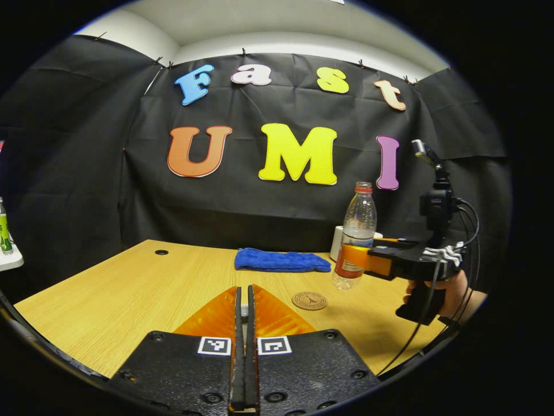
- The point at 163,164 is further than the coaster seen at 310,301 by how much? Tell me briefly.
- My estimate is 33.1 cm.
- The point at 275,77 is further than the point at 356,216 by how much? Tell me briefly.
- My estimate is 50.0 cm.
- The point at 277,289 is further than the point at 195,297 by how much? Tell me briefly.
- My estimate is 9.9 cm.
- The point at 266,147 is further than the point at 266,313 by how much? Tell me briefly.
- My estimate is 64.4 cm.
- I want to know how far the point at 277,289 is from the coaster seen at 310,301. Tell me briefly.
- Best guess: 9.6 cm.
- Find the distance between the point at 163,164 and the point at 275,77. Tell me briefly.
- Roughly 78.5 cm in a straight line.
